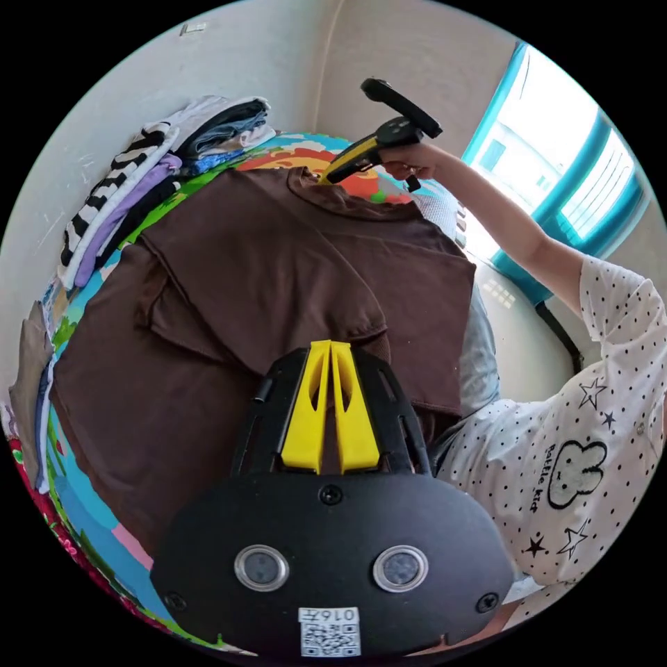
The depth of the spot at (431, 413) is 10.1 in.
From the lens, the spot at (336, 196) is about 15.4 in away.
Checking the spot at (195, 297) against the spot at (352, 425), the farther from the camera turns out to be the spot at (195, 297).
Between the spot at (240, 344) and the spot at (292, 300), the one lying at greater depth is the spot at (292, 300).
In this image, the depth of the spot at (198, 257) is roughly 10.8 in.
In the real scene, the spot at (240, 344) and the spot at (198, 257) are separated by 7.8 in, point to point.
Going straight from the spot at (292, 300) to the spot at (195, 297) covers 5.9 in.
